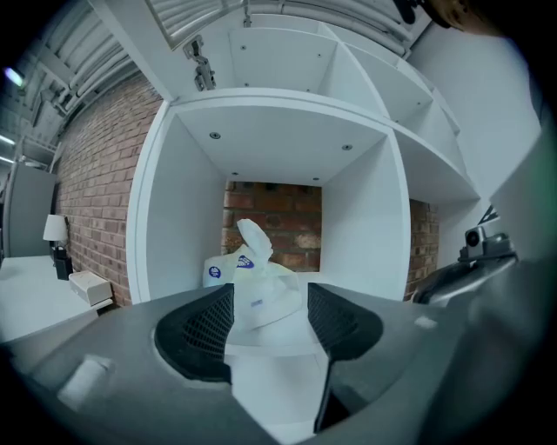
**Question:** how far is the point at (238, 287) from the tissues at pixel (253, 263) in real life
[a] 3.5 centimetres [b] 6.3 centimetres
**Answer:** [a] 3.5 centimetres

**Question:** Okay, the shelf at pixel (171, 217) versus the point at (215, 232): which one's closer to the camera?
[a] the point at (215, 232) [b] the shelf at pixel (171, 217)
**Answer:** [b] the shelf at pixel (171, 217)

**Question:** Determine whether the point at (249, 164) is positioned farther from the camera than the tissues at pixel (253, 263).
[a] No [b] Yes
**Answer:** [b] Yes

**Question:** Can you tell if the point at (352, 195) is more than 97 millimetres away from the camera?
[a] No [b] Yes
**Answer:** [b] Yes

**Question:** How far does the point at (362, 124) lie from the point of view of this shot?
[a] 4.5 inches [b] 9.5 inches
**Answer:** [a] 4.5 inches

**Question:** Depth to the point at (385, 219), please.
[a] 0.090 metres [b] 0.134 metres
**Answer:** [b] 0.134 metres

